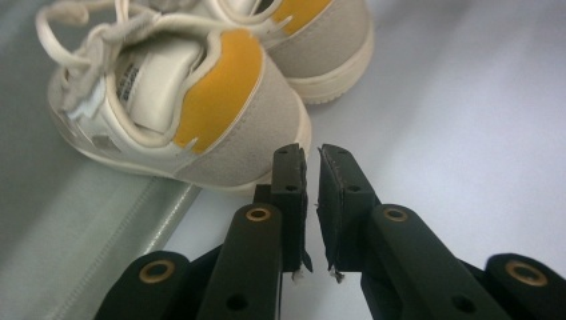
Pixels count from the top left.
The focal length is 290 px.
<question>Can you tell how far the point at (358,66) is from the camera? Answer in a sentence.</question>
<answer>As far as I can tell, the point at (358,66) is 0.141m from the camera.</answer>
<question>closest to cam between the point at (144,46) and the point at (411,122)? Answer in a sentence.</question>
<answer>In the depth comparison of the point at (144,46) and the point at (411,122), the closer one is the point at (144,46).</answer>
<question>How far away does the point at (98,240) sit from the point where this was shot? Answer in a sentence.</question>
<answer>The depth of the point at (98,240) is 0.163m.</answer>
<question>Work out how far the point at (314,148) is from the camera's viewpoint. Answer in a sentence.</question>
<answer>The point at (314,148) is at a depth of 0.164m.</answer>
